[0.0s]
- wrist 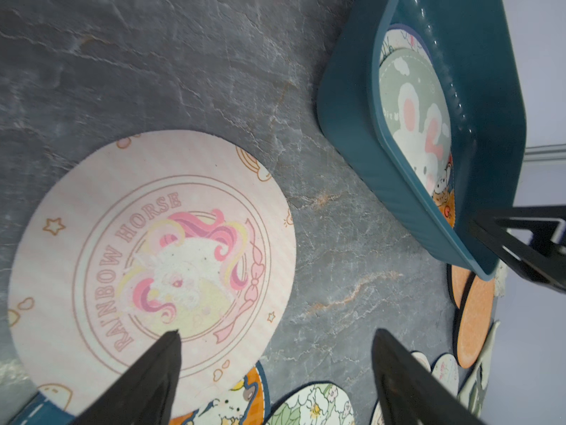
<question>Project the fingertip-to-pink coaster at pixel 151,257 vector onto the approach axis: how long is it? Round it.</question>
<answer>6cm</answer>
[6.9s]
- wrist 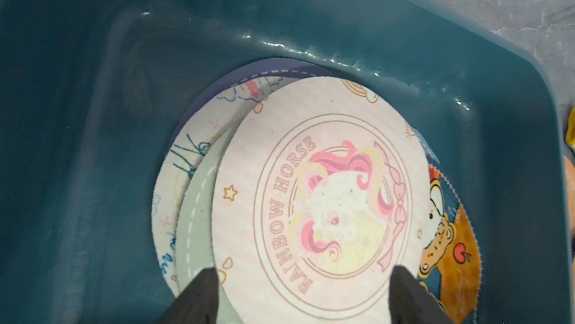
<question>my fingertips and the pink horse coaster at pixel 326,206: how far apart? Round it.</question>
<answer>9cm</answer>
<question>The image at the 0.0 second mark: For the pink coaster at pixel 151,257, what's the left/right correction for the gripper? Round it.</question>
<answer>Left by 7cm</answer>
